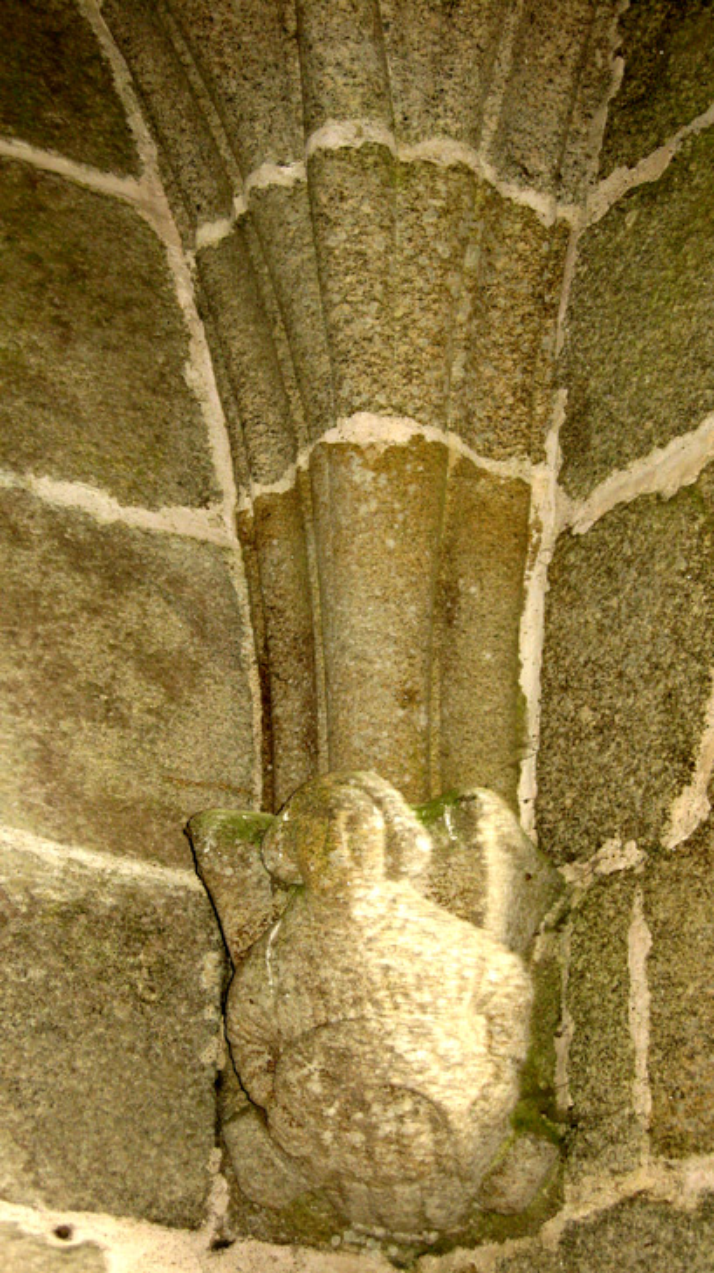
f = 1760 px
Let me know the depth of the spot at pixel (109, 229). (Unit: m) 1.8
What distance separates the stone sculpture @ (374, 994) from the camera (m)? 1.4
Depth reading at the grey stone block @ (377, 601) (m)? 1.6
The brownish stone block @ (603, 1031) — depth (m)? 1.5
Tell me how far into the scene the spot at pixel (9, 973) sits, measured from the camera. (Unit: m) 1.5
